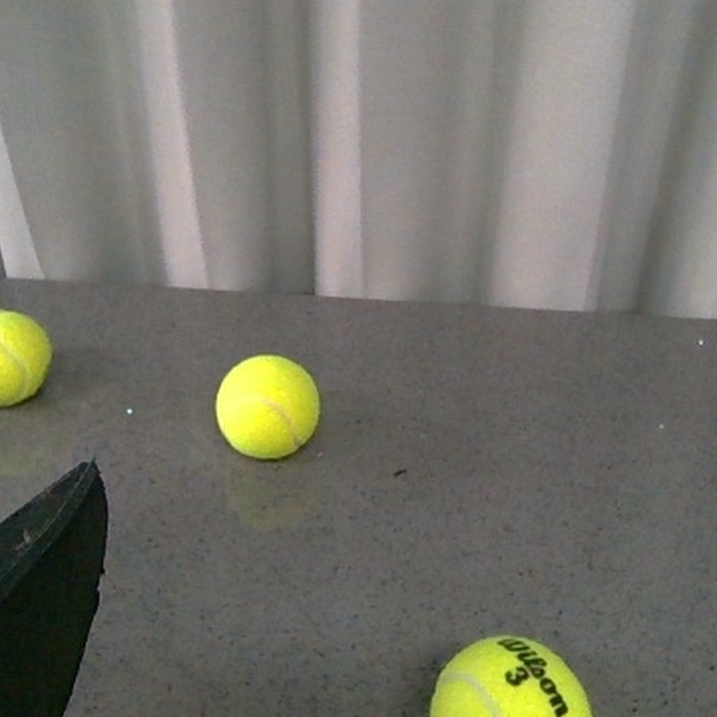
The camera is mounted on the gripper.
Question: How far apart sideways are the gripper tips and the ball seen at column 510, row 716, and in what direction?
A) right: 5.1 cm
B) left: 5.1 cm
Answer: A

Question: Going 7 cm along the direction the fingers point: short of the ball seen at column 510, row 716 still?
A) Yes
B) No
Answer: A

